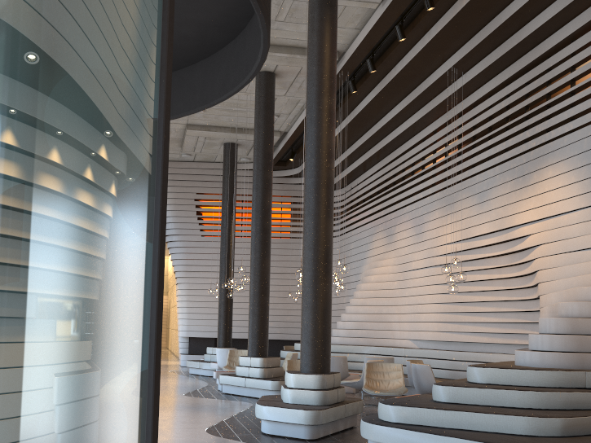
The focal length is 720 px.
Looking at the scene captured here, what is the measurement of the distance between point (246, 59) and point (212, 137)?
48.9 ft

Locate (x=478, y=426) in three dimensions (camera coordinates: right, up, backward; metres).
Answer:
(1.62, -1.82, -6.31)

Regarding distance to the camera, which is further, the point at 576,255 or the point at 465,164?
the point at 465,164

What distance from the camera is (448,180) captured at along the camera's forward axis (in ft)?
44.3

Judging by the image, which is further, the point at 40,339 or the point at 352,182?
the point at 352,182

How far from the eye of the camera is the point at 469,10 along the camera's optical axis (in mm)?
10444

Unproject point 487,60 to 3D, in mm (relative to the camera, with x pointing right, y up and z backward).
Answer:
(2985, 2501, -11549)

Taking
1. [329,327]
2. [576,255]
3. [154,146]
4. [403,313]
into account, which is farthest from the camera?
[403,313]

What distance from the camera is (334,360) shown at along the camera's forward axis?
13.1 metres

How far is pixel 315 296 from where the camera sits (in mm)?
8668

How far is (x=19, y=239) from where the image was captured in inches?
66.2

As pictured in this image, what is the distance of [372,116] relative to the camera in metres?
15.5

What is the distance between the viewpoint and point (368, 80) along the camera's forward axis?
544 inches

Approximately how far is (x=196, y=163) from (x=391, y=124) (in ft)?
26.1

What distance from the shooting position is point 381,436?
6586 millimetres

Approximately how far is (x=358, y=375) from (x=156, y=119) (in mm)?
12700

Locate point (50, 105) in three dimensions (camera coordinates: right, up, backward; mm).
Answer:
(-602, 285, -1772)

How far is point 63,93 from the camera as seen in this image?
5.90 ft

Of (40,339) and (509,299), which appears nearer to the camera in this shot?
(40,339)

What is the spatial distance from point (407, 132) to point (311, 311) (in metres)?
7.60

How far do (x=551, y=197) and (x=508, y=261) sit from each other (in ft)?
5.92

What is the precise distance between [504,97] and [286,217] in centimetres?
1053

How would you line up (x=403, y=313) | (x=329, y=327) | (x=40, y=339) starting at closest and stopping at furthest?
(x=40, y=339) < (x=329, y=327) < (x=403, y=313)
